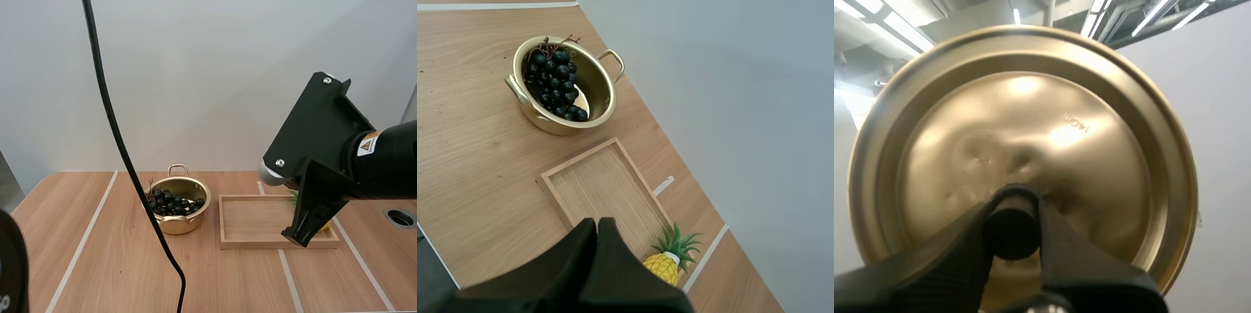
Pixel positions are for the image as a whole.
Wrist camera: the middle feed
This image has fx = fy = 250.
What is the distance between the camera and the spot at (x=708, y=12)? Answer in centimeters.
Relative to the camera, the spot at (x=708, y=12) sits at a depth of 41.0 centimetres.
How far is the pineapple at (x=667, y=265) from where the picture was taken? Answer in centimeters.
The scene depth at the pineapple at (x=667, y=265) is 36.5 centimetres.
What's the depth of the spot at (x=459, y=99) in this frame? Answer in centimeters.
The camera sees the spot at (x=459, y=99) at a depth of 35.6 centimetres.
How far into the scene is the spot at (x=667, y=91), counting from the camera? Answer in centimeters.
The camera is separated from the spot at (x=667, y=91) by 52.1 centimetres.
